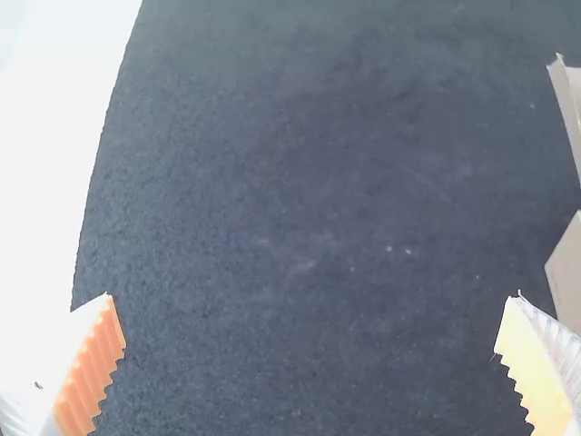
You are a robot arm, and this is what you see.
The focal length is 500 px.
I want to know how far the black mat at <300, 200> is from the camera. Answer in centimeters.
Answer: Maybe 44.9 cm.
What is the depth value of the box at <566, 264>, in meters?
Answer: 0.352 m.
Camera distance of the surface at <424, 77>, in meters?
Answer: Looks like 0.534 m.
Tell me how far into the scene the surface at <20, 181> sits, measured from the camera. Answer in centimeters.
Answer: Its depth is about 50.7 cm.
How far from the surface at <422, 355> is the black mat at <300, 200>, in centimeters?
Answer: Looks like 17.6 cm.
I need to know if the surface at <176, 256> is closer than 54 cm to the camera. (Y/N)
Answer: Y
